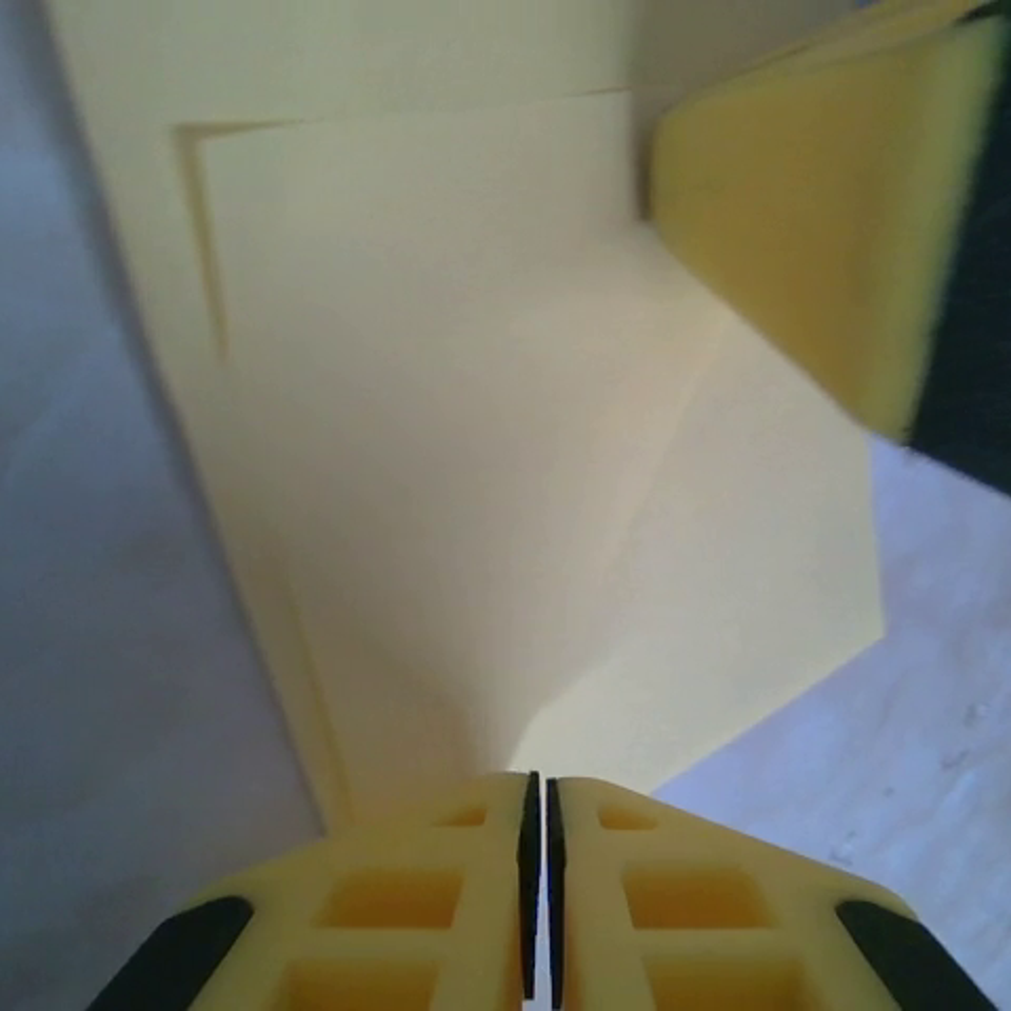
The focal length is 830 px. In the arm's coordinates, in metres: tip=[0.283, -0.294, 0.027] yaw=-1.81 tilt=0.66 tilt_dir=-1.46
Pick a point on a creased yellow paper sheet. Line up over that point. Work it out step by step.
Creased yellow paper sheet: pixel (544, 525)
Spot straight below the gripper: (483, 764)
Offset right in the picture ≈ 0.008 m
Offset up in the picture ≈ 0.030 m
Picture right, in the arm's axes = (cos(yaw), sin(yaw)) = (cos(-1.81), sin(-1.81)) = (-0.237, -0.972)
Picture up, in the arm's axes = (-sin(yaw), cos(yaw)) = (0.972, -0.237)
Move = offset right × picture right + offset up × picture up = 0.008 × (-0.237, -0.972) + 0.030 × (0.972, -0.237) = (0.027, -0.015) m
Goal = tip + move = (0.283, -0.294) + (0.027, -0.015) = (0.310, -0.309) m
Distance to move = √(0.027² + (-0.015)²) = 0.031 m
Lined up before the move (within 0.02 m)? 0.031 ≥ 0.02, so no
